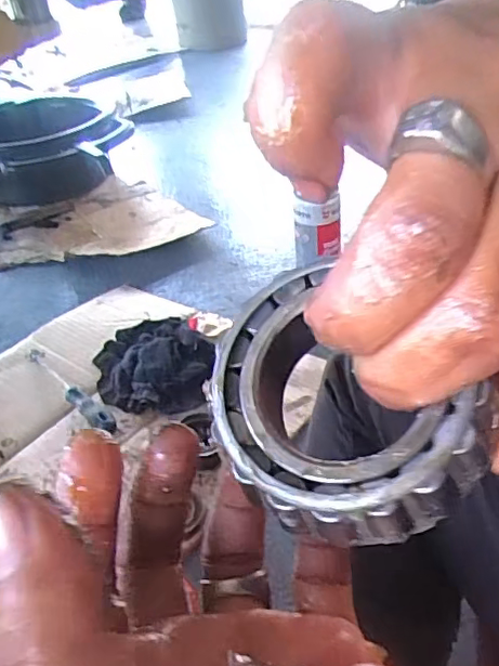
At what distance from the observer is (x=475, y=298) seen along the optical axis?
0.355 feet

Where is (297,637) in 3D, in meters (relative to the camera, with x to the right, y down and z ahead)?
(0.013, 0.085, 0.164)

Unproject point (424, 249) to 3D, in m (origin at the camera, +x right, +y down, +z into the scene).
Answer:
(0.030, -0.014, 0.105)

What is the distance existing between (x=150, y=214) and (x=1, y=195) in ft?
1.12

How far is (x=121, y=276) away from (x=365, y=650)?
0.97 meters

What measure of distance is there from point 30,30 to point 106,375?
483 mm

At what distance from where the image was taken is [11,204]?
1365mm

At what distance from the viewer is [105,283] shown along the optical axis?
1.07 meters

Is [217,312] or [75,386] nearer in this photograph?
[75,386]

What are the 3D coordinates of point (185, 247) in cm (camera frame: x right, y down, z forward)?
(-11.3, -15.2, 112.0)

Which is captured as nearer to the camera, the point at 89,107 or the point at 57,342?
the point at 57,342

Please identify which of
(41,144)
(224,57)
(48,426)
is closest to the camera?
(48,426)

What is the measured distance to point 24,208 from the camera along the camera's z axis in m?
1.35

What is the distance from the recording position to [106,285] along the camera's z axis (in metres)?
1.07

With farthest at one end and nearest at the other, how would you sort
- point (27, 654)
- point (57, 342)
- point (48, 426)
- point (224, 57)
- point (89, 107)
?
point (224, 57) → point (89, 107) → point (57, 342) → point (48, 426) → point (27, 654)

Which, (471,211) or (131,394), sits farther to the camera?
(131,394)

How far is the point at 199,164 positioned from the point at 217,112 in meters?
0.42

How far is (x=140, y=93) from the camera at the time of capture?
2.06 metres

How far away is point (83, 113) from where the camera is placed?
1481 millimetres

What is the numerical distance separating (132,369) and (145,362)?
22 mm

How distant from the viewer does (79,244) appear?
1.19m

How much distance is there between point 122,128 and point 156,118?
36.3 centimetres

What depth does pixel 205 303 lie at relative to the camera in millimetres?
997
